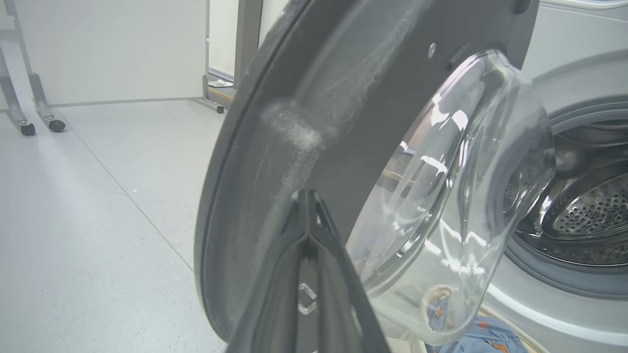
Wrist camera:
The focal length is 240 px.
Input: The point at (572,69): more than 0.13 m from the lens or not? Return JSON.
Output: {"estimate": true}
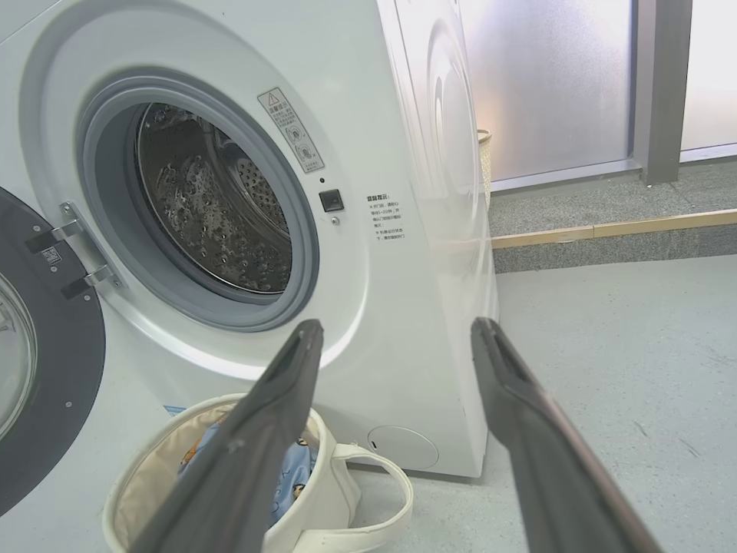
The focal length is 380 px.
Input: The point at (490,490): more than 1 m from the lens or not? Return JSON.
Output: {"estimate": false}
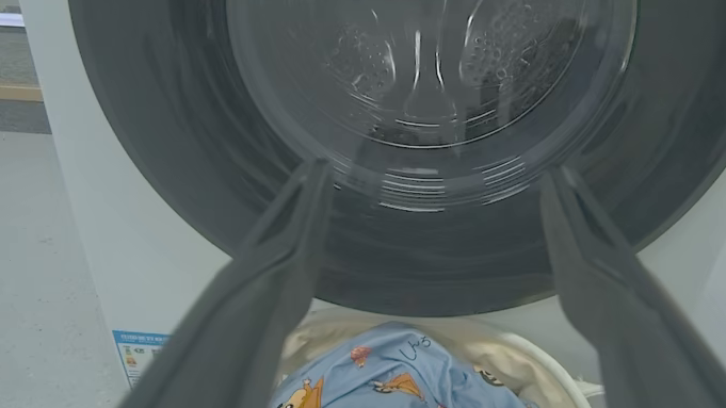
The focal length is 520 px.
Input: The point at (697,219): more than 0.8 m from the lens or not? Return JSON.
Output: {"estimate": false}
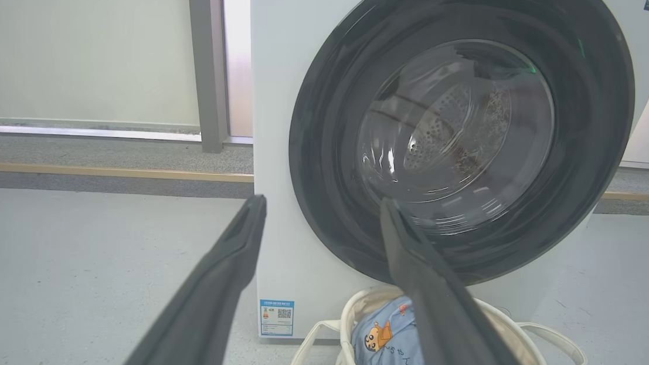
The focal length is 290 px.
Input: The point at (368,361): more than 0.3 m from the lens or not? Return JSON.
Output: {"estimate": true}
